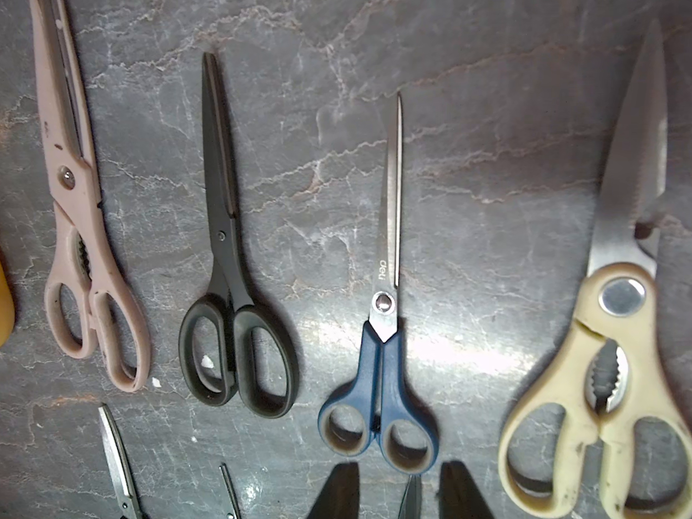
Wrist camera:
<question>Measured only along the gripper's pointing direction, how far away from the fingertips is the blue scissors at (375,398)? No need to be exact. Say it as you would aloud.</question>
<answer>nine centimetres</answer>
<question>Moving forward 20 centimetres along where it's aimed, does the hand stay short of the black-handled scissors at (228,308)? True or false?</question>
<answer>false</answer>
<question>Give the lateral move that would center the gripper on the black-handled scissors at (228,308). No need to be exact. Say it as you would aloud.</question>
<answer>left nine centimetres</answer>
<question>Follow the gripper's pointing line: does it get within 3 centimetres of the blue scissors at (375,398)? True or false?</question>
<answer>false</answer>
